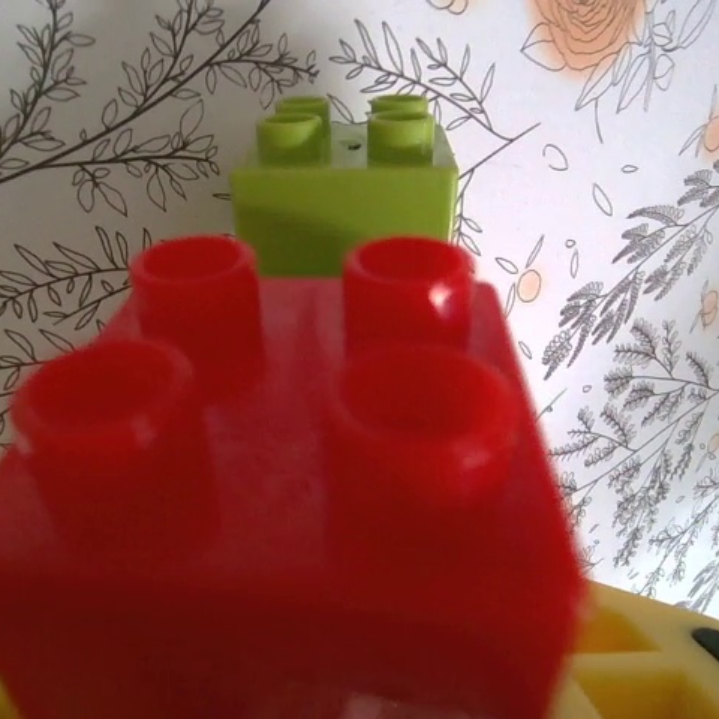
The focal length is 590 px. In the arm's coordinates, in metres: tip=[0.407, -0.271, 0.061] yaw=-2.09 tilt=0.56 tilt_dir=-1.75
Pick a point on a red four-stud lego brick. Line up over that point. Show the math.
Red four-stud lego brick: at (273, 510)
Where the gripper would land: (235, 472)
Error right in the image ~ -0.024 m (measured in the arm's xy plane; from this camera angle, the point appears right of the landing spot)
Error up in the image ~ 0.034 m (measured in the arm's xy plane; from this camera angle, the point appears below the landing spot)
Image right, in the arm's axes = (cos(yaw), sin(yaw)) = (cos(-2.09), sin(-2.09)) = (-0.496, -0.868)
Image up, in the arm's axes = (-sin(yaw), cos(yaw)) = (0.868, -0.496)
Move = error right * image right + error up * image up = -0.024 * (-0.496, -0.868) + 0.034 * (0.868, -0.496) = (0.041, 0.004) m
Target = tip + move = (0.407, -0.271) + (0.041, 0.004) = (0.448, -0.267) m
Length of the move = sqrt(0.041**2 + 0.004**2) = 0.041 m
Lined up before the move (within 0.02 m)? 0.041 >= 0.02, so no
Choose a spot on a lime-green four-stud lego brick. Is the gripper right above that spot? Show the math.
Lime-green four-stud lego brick: at (343, 196)
Where the gripper would land: (235, 472)
Error right in the image ~ 0.007 m
Error up in the image ~ 0.059 m
Image right, in the arm's axes = (cos(yaw), sin(yaw)) = (cos(-2.09), sin(-2.09)) = (-0.496, -0.868)
Image up, in the arm's axes = (-sin(yaw), cos(yaw)) = (0.868, -0.496)
Move = error right * image right + error up * image up = 0.007 * (-0.496, -0.868) + 0.059 * (0.868, -0.496) = (0.048, -0.035) m
Target = tip + move = (0.407, -0.271) + (0.048, -0.035) = (0.455, -0.306) m
Length of the move = sqrt(0.048**2 + (-0.035)**2) = 0.059 m
Lined up (within 0.02 m)? 0.059 >= 0.02, so no
